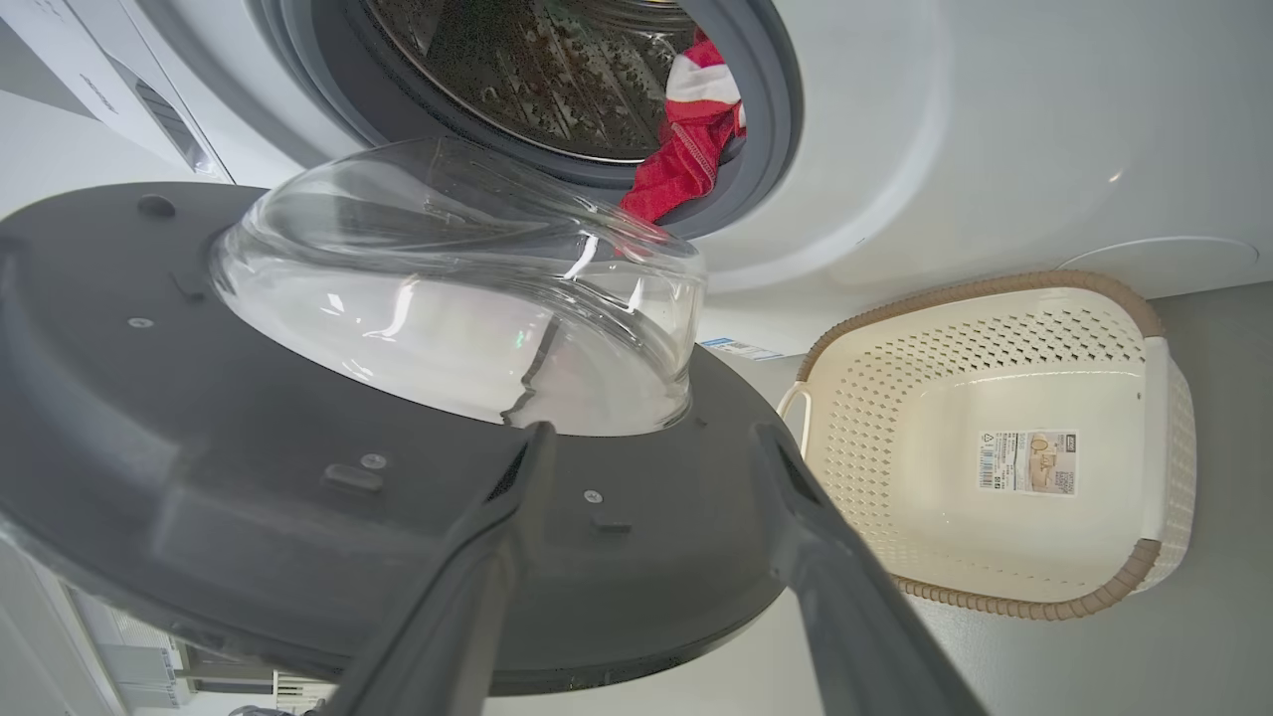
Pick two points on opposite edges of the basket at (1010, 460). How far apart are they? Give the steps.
Actual size ≈ 25.0 cm
Endpoints: (936, 291), (1078, 615)
Apparent size = sqrt((1078 - 936)^2 + (615 - 291)^2) = 354 px
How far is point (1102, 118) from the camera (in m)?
0.211
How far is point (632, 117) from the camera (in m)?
0.602
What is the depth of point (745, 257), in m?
0.458
